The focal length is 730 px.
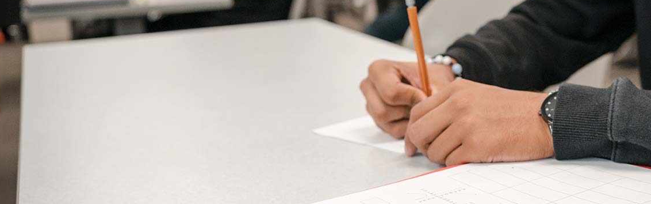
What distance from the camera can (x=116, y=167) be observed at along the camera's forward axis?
2.38 ft

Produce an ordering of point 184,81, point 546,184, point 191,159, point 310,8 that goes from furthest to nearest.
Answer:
point 310,8 → point 184,81 → point 191,159 → point 546,184

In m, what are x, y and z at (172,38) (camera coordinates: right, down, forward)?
(-0.32, -0.13, 1.52)

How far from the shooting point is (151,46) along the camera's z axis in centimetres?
143

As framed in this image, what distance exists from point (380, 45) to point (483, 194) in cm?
80

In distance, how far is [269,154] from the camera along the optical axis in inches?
29.9

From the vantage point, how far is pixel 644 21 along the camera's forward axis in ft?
3.39

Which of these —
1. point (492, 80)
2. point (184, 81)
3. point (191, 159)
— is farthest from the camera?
point (184, 81)

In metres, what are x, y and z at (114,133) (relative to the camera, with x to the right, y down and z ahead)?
(-0.25, 0.04, 0.85)

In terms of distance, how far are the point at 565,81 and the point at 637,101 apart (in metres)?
0.52

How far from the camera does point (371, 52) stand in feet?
4.29

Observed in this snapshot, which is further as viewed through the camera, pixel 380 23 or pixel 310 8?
pixel 310 8

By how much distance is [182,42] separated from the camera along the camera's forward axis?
1475 mm

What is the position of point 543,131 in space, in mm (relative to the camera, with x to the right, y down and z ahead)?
(198, 27, 678)

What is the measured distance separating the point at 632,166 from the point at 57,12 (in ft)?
6.40

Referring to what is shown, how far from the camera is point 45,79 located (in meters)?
1.15

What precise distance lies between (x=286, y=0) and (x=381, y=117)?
215 centimetres

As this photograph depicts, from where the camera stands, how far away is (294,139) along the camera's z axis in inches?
32.0

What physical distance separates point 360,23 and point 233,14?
3210 millimetres

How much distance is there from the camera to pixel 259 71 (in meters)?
1.18

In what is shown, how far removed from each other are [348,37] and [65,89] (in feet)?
2.00

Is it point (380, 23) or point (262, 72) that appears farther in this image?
point (380, 23)

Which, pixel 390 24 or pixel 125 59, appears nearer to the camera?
pixel 125 59
